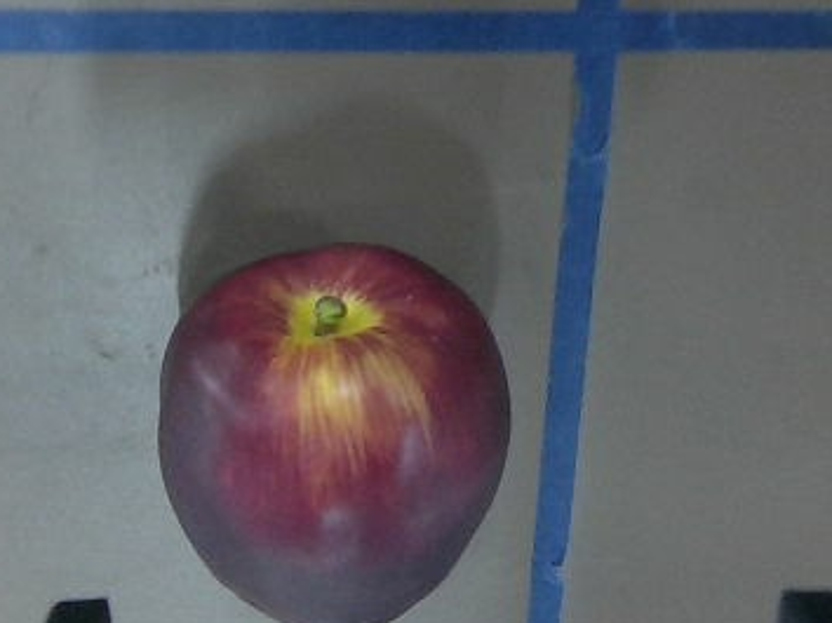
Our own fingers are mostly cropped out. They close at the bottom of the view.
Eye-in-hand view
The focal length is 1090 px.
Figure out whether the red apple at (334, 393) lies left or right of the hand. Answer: Left.
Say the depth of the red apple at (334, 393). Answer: 22.0 cm.
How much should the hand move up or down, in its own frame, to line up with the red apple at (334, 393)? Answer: 1.7 cm up.
